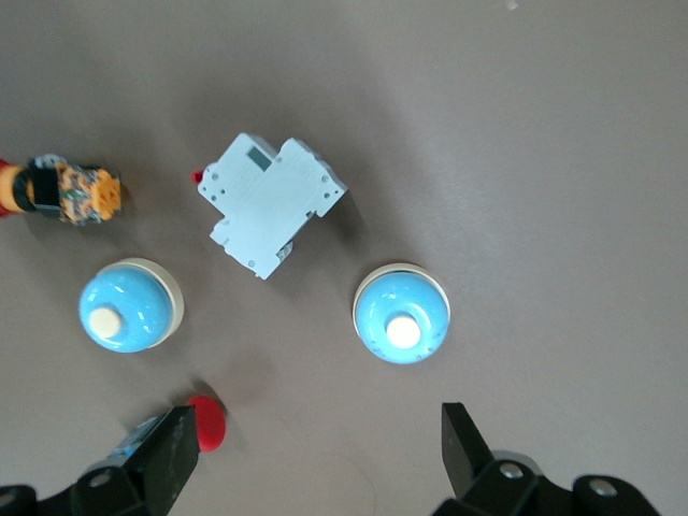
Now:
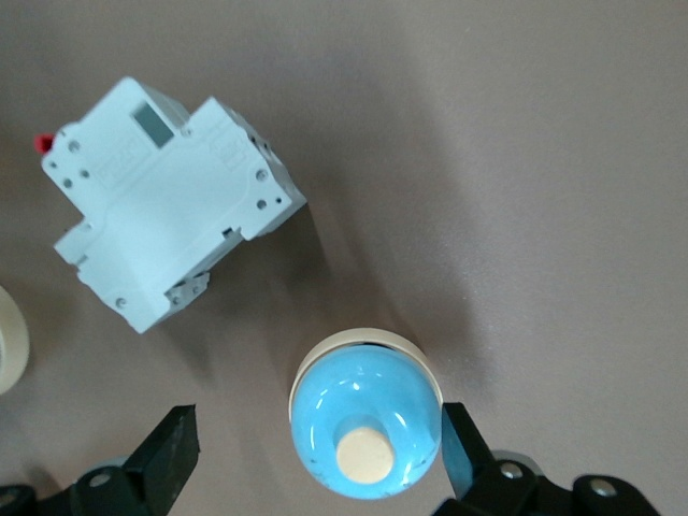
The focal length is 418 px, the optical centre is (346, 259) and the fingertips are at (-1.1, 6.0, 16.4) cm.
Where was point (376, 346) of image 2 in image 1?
[403, 272]
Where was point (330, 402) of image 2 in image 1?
[379, 307]
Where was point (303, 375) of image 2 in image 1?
[360, 296]
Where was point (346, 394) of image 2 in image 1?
[388, 301]
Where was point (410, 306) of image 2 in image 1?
[421, 246]
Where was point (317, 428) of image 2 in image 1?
[373, 323]
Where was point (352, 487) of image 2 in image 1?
[398, 352]
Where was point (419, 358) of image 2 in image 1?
[430, 277]
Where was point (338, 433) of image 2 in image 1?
[386, 322]
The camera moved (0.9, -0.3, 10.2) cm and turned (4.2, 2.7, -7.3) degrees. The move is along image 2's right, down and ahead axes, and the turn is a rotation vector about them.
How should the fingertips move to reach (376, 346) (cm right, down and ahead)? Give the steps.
Match in image 1: (403, 272)
Lens distortion: small
With the camera's turn undone = (403, 272) rotated by (-4.2, -2.7, 7.3) degrees = (379, 308)
Shift in y = 308 − 346 = -38 px
Pixels from centre = 308 − 259 = 49 px
Depth = (focal length × move down − pixels from centre × move ahead) ÷ shift = (418 × (-0.3) − 49 × 10.2) ÷ (-38) = (-125.4 − 499.8) ÷ (-38) = -625.2 ÷ (-38) = 16.5 cm
Right of the camera = (x − centre x) × depth ÷ focal length = (376 − 346) × 16.5 ÷ 418 = 1.2 cm
Down from the camera = (y − centre y) × depth ÷ focal length = (346 − 259) × 16.5 ÷ 418 = 3.4 cm
From the fingertips = (right, down, depth) − fingertips = (1.2, 3.4, 16.5) − (-1.1, 6.0, 16.4) = (2.3, -2.6, 0.1) cm
Would the fingertips close on that exact spot? no
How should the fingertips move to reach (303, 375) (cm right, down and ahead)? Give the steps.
Match in image 1: (360, 296)
Lens distortion: small
With the camera's turn undone = (360, 296) rotated by (-4.2, -2.7, 7.3) degrees = (334, 327)
Shift in y = 327 − 375 = -48 px
Pixels from centre = 327 − 259 = 68 px
Depth = (focal length × move down − pixels from centre × move ahead) ÷ shift = (418 × (-0.3) − 68 × 10.2) ÷ (-48) = (-125.4 − 693.6) ÷ (-48) = -819 ÷ (-48) = 17.1 cm
Right of the camera = (x − centre x) × depth ÷ focal length = (303 − 346) × 17.1 ÷ 418 = -1.8 cm
Down from the camera = (y − centre y) × depth ÷ focal length = (375 − 259) × 17.1 ÷ 418 = 4.7 cm
From the fingertips = (right, down, depth) − fingertips = (-1.8, 4.7, 17.1) − (-1.1, 6.0, 16.4) = (-0.7, -1.3, 0.7) cm
Would the fingertips close on that exact spot? maybe
